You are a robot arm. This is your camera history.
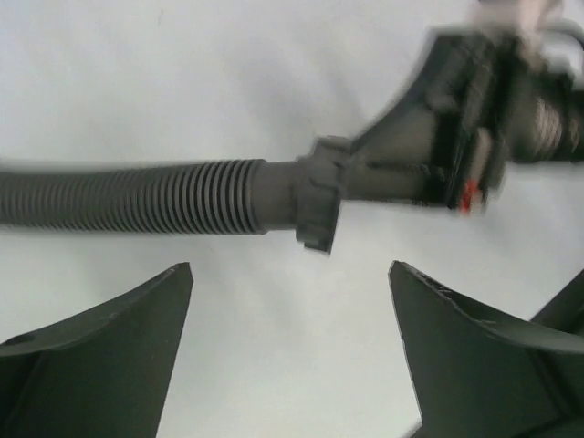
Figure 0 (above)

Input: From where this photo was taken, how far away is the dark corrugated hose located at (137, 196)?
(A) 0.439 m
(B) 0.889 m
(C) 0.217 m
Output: (C)
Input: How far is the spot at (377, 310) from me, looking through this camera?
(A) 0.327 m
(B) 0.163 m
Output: (A)
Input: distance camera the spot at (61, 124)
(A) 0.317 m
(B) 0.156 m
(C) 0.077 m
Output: (A)
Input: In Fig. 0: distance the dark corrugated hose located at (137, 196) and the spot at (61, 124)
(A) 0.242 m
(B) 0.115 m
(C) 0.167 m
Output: (C)
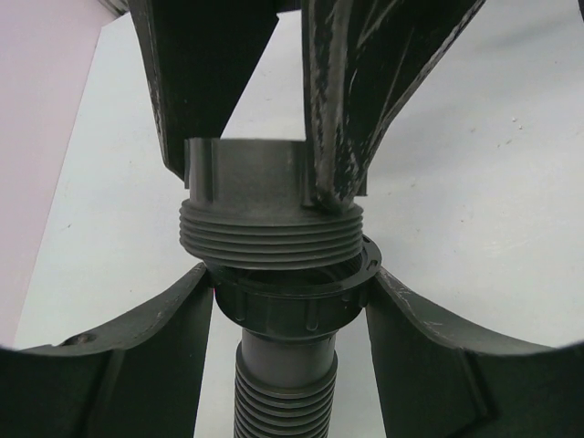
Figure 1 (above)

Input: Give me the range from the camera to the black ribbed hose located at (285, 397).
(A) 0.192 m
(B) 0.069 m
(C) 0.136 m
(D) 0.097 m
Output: (C)
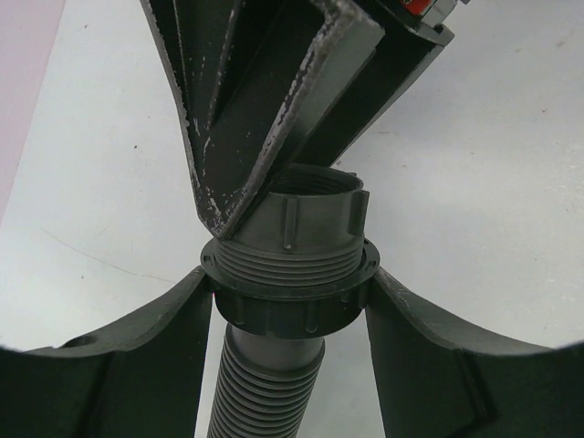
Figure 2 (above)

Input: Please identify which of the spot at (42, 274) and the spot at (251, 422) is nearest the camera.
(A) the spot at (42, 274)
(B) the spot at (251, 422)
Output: (B)
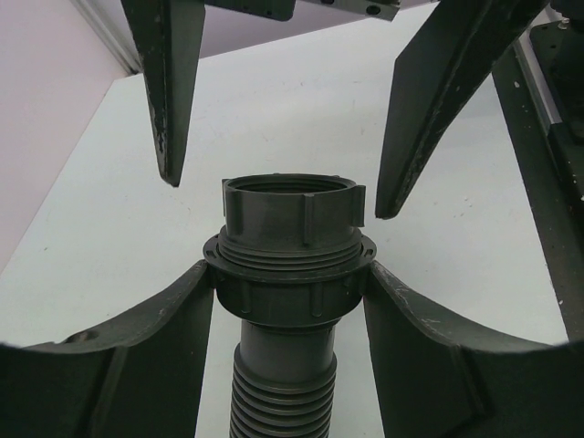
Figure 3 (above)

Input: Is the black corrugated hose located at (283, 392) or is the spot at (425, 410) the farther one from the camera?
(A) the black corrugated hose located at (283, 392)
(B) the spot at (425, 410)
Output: (A)
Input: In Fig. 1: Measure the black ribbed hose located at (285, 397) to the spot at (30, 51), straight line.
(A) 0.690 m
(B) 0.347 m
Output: (A)
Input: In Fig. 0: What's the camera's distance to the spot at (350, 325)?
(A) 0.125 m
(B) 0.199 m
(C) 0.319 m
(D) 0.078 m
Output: (C)
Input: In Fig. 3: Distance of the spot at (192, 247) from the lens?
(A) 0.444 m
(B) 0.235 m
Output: (A)
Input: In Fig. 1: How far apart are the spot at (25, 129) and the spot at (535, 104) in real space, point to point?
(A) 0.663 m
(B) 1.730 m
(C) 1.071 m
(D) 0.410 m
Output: (A)
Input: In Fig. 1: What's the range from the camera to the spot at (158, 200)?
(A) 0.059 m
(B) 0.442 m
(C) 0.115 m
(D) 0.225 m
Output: (B)
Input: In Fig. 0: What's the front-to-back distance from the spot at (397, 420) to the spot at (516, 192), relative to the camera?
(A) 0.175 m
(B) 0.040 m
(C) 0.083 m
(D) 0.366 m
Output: (C)
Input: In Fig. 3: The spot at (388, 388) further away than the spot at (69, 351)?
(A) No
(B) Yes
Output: (B)
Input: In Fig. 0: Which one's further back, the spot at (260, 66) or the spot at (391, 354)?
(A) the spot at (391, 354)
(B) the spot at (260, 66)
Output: (B)
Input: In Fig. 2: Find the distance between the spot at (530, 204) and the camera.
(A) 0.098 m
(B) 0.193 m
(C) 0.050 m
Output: (B)
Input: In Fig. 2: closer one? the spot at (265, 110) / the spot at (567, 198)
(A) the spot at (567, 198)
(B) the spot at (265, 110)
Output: (B)
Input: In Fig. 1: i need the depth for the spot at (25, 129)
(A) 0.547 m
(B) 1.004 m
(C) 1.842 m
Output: (A)
